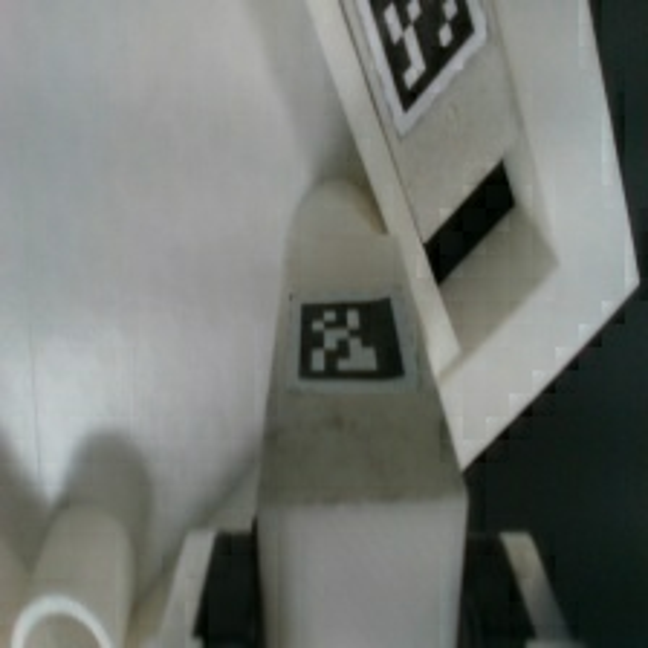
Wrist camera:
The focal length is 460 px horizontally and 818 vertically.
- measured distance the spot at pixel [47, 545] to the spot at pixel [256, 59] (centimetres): 12
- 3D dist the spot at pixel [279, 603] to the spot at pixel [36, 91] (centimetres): 12
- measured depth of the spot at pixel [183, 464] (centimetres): 17
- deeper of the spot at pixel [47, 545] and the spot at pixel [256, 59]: spot at pixel [47, 545]
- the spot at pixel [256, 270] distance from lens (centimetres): 15
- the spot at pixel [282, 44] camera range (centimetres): 13
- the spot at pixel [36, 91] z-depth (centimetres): 13
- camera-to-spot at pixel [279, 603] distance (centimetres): 7
